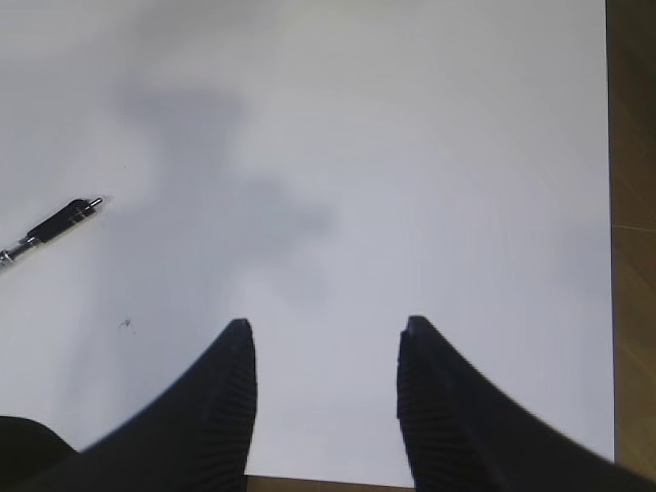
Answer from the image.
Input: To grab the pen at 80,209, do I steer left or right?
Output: left
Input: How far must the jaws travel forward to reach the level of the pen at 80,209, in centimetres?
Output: approx. 25.9 centimetres
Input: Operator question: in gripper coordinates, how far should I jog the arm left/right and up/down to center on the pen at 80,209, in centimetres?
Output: 18.0 centimetres to the left; 7.3 centimetres down
